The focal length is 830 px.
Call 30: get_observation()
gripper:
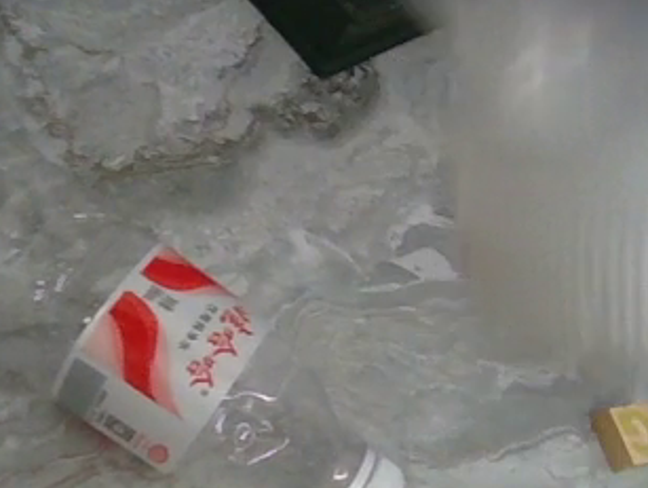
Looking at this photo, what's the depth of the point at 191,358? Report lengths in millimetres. About 262 mm.
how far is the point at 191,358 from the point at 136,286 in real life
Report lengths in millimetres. It's about 30 mm.
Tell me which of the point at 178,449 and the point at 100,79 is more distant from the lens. That's the point at 100,79.
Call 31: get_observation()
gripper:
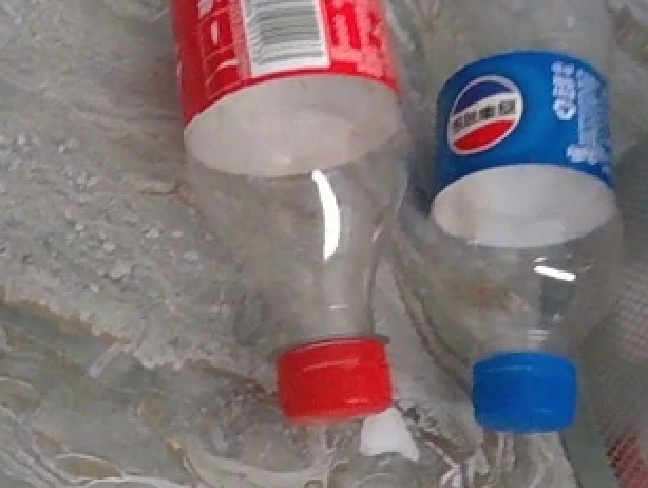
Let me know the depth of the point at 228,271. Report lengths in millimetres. Approximately 251 mm.
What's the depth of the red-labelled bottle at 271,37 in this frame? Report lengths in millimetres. Roughly 216 mm from the viewpoint.
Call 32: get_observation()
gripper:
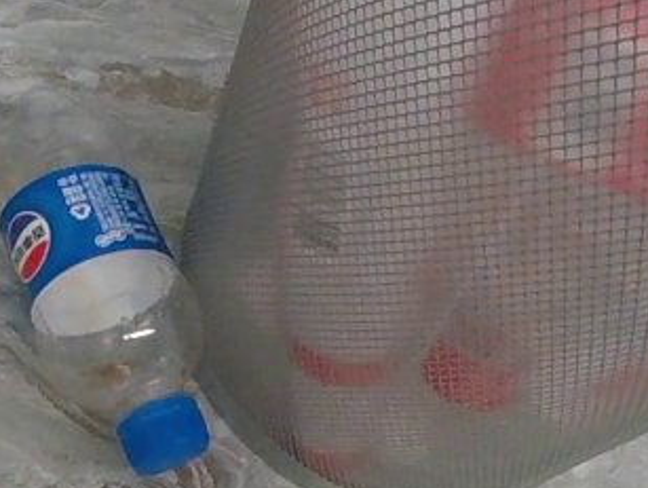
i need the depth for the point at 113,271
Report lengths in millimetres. 306 mm from the camera.
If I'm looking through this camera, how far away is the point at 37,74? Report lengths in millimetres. It's about 421 mm away.
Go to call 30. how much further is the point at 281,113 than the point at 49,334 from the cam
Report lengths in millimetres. Around 177 mm deeper.
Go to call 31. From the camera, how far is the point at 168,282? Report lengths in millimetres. Roughly 240 mm.
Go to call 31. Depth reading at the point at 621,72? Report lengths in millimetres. Roughly 383 mm from the viewpoint.
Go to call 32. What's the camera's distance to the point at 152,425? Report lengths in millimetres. About 283 mm from the camera.
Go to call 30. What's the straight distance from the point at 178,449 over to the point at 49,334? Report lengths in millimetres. 55 mm
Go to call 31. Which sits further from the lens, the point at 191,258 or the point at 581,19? The point at 581,19 is the more distant one.
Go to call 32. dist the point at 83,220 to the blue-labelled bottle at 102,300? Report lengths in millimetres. It comes to 30 mm.
